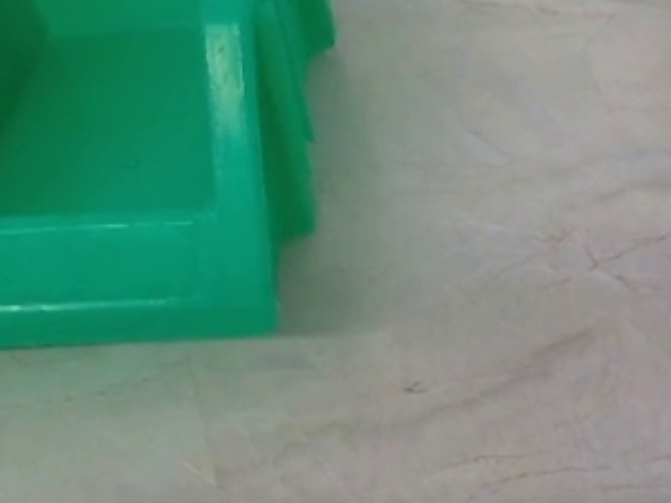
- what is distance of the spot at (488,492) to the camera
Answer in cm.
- 18.4 centimeters
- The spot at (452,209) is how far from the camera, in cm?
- 24.9 centimeters
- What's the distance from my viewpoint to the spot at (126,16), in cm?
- 33.8 centimeters
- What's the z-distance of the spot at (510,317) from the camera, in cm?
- 21.8 centimeters
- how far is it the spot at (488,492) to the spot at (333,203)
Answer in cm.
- 10.6 centimeters
